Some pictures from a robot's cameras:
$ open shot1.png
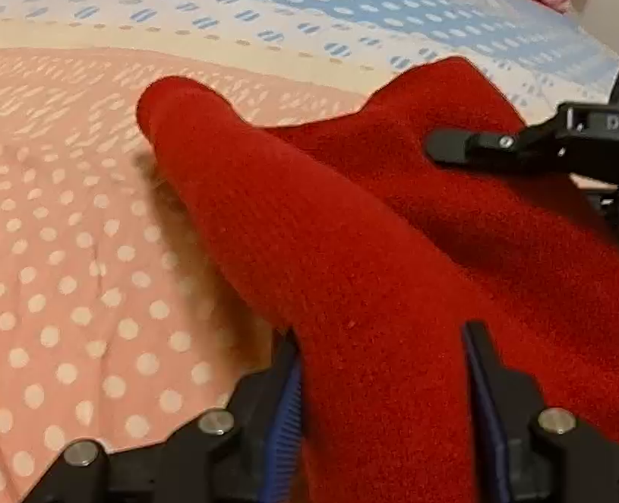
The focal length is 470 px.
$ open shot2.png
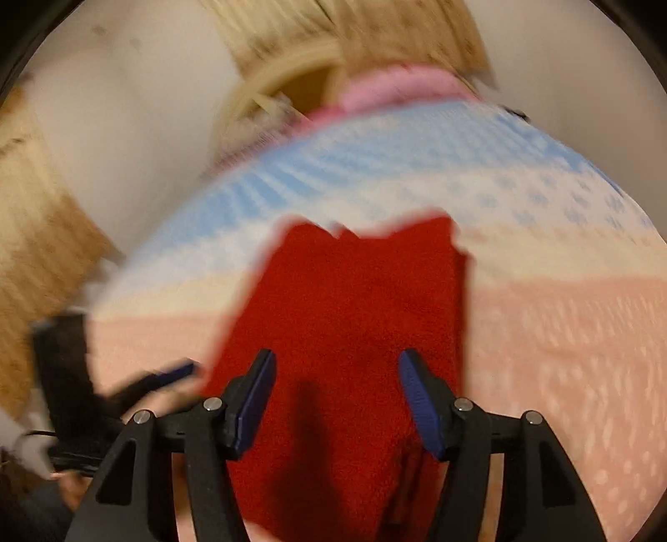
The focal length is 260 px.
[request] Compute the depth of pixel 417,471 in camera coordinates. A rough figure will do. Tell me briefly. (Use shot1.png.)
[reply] The camera is 9 cm from pixel 417,471.
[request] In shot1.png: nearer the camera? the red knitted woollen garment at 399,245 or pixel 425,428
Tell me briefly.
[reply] Pixel 425,428 is the nearer one.
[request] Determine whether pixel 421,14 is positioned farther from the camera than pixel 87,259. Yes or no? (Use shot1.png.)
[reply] Yes
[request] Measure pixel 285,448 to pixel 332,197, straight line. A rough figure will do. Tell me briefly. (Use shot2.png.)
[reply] About 33 cm apart.
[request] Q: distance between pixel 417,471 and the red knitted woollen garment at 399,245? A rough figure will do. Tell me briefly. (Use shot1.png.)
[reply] It's about 6 cm.
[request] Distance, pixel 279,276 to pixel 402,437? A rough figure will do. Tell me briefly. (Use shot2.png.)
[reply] 16 cm
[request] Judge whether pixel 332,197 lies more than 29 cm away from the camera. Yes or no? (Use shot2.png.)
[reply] Yes
